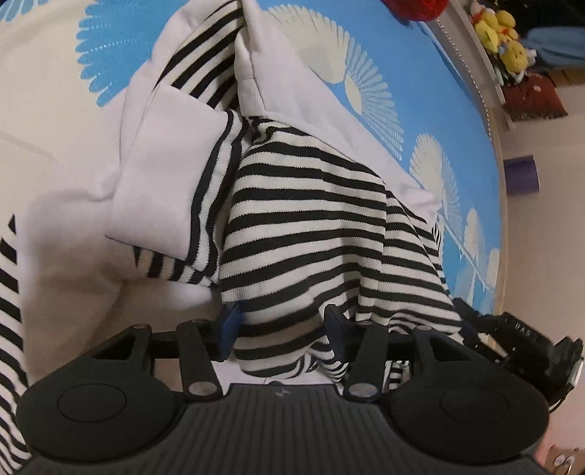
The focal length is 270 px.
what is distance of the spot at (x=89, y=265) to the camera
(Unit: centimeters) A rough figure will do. ~11 cm
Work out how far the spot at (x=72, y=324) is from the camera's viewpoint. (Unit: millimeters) ~107 mm
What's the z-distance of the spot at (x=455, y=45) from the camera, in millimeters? ~708 mm
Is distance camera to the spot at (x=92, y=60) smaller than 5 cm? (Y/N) N
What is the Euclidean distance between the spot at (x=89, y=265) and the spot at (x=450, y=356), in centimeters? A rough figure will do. ~16 cm
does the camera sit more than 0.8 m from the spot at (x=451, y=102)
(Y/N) N
